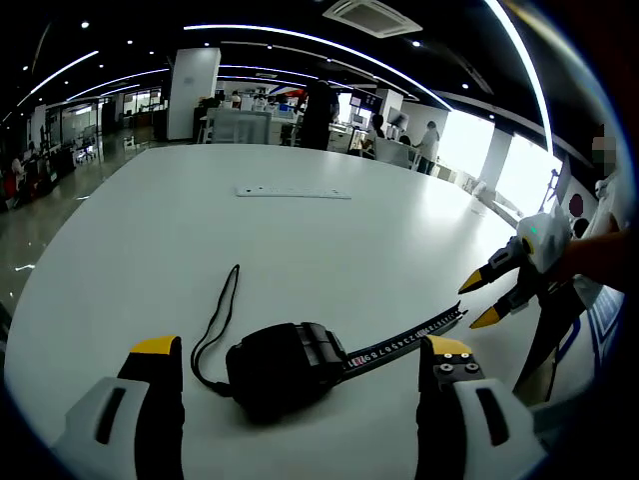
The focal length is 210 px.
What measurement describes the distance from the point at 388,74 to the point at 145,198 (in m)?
6.50

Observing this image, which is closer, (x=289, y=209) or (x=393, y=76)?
(x=289, y=209)

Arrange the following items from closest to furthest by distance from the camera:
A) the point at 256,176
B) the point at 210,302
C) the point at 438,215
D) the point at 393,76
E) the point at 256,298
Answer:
the point at 210,302, the point at 256,298, the point at 256,176, the point at 438,215, the point at 393,76

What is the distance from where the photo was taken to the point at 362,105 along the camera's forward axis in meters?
3.19

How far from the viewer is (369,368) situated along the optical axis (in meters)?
0.19

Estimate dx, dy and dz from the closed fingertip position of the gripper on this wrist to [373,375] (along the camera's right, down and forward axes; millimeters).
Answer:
(61, 76, 65)

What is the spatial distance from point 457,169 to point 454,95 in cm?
210.8

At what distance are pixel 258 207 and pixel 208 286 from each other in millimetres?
219

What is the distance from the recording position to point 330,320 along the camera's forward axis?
231mm

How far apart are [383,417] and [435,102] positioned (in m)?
7.18

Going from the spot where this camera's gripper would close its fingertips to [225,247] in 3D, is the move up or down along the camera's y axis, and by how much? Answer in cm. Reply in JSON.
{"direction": "up", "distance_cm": 5.4}

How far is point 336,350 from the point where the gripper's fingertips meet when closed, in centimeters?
2.1

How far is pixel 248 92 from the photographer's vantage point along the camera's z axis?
470.2cm

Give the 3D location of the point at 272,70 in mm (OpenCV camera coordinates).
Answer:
(-1204, -5277, 4708)

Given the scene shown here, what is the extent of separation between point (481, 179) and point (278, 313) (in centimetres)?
603.4

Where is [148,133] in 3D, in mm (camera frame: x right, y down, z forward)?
(-4125, -2799, 3557)

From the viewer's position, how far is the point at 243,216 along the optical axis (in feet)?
1.22

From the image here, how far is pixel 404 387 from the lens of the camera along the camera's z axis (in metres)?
0.17

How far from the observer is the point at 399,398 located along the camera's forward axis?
0.521 ft

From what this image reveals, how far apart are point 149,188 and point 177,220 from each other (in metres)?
0.20

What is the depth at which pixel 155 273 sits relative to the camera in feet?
0.72

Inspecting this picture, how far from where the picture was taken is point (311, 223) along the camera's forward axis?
0.40m

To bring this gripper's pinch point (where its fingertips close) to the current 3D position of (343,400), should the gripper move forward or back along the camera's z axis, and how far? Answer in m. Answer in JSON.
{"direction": "forward", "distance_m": 0.040}

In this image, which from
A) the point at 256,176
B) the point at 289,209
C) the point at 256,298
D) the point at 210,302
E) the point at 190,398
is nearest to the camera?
the point at 190,398

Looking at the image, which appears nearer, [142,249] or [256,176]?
[142,249]

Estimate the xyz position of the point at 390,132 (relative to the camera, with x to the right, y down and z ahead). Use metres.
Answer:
(1.761, -2.489, 3.983)

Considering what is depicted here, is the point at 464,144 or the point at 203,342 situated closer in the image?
the point at 203,342
